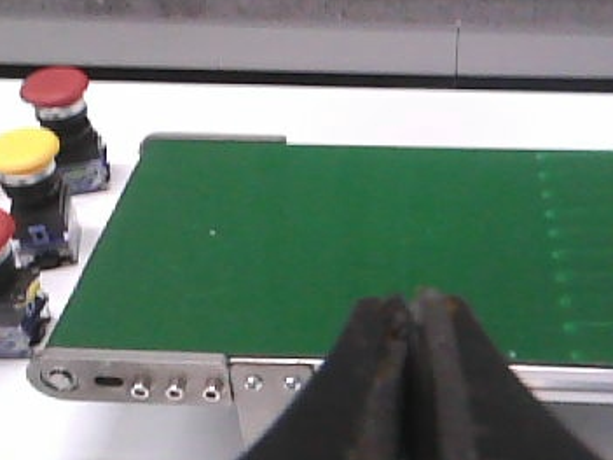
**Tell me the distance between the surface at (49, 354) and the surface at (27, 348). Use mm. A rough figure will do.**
97

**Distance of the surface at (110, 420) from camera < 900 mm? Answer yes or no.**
Yes

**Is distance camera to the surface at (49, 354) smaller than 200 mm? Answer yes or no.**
No

